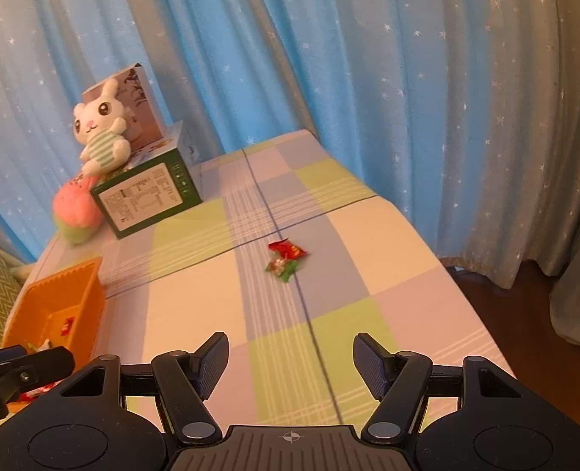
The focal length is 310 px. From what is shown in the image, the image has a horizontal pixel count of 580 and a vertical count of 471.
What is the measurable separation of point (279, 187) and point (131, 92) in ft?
1.290

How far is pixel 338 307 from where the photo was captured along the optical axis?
351 millimetres

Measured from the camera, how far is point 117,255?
56.0cm

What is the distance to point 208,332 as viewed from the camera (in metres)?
0.369

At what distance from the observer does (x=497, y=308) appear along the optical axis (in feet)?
3.501

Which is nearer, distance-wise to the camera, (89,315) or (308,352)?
(308,352)

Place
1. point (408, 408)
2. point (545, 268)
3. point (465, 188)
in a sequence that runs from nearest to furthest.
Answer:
1. point (408, 408)
2. point (465, 188)
3. point (545, 268)

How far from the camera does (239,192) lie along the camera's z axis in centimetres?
61.2

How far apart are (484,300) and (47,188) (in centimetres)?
182.2

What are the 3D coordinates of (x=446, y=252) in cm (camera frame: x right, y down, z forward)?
(63.0, 5.9, 117.6)

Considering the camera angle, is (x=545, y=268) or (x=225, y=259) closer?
(x=225, y=259)

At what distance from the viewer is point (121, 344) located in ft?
1.256

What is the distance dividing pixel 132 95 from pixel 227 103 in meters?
0.318

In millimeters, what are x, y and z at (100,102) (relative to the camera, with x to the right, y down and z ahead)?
(-376, -276, 515)

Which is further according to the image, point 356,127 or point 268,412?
point 356,127

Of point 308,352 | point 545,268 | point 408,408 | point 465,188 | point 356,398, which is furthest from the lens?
point 545,268

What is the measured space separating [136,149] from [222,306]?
18.23 inches

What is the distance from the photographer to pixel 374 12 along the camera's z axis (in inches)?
24.36

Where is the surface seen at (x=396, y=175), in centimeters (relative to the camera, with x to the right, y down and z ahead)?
(31.7, -18.4, 90.6)

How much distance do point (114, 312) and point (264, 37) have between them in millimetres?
672

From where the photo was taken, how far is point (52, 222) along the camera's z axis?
111.0 centimetres

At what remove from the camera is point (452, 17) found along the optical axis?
24.04 inches

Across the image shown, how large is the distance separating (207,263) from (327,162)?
1.027ft
